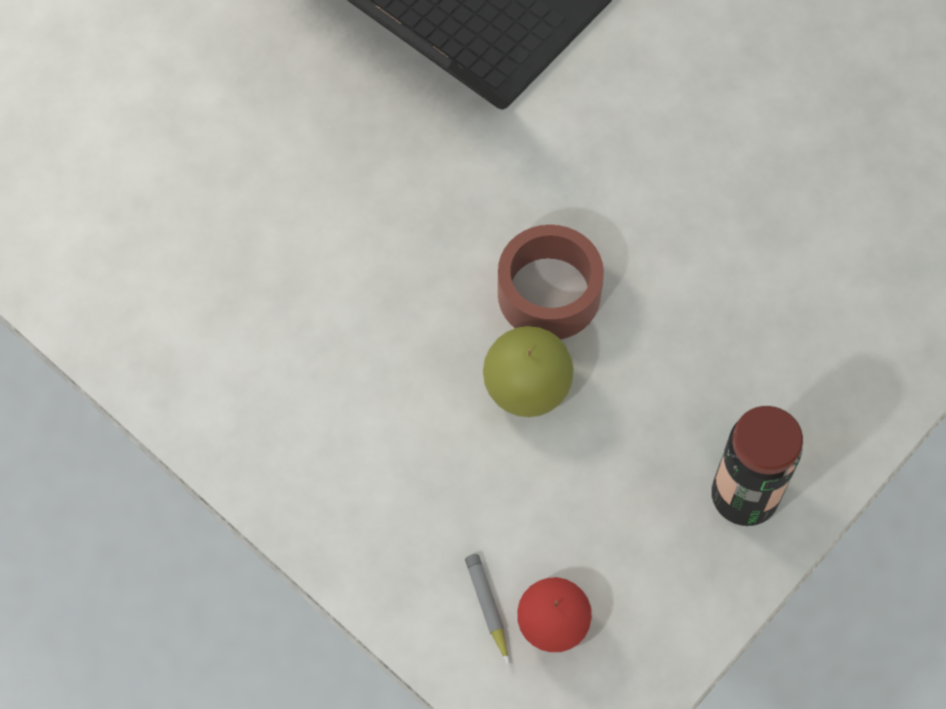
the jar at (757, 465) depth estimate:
4.7 feet
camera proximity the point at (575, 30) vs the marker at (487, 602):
the marker at (487, 602)
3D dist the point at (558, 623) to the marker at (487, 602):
0.3 feet
